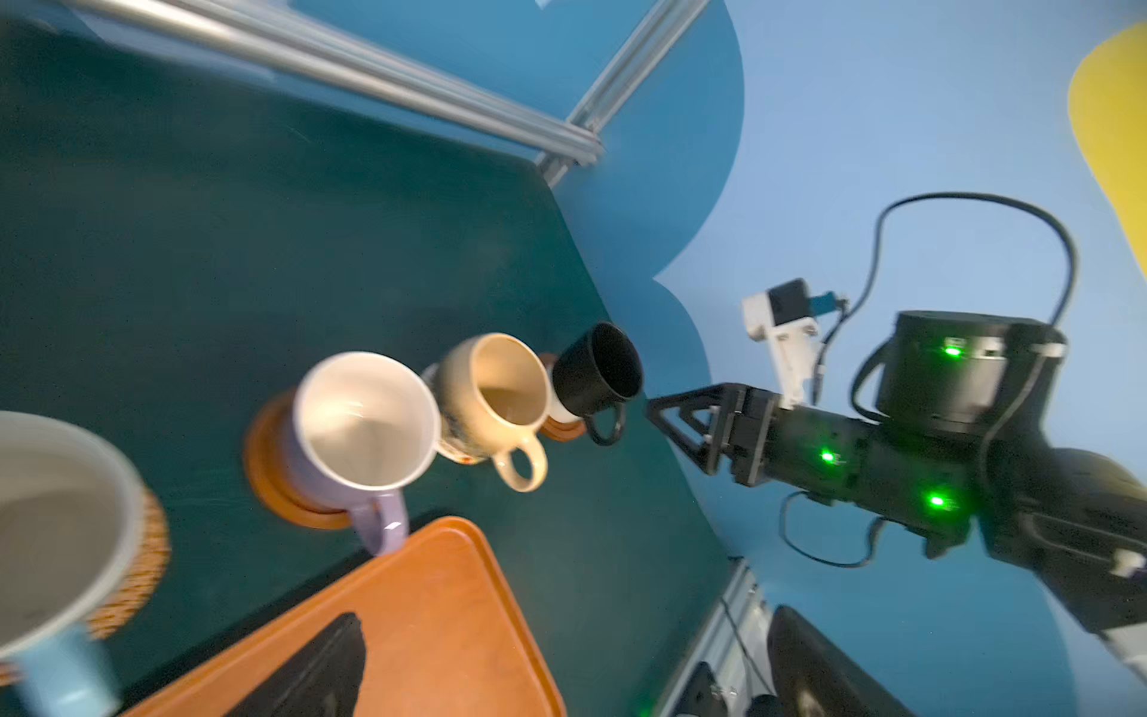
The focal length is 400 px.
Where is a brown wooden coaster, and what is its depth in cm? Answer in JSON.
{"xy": [264, 469], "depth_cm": 27.6}
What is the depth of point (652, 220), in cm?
60.7
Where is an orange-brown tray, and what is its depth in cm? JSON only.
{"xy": [451, 648], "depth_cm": 32.2}
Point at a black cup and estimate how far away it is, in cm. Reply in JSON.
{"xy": [599, 377], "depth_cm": 40.2}
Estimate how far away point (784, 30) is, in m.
0.472
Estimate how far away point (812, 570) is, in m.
0.603
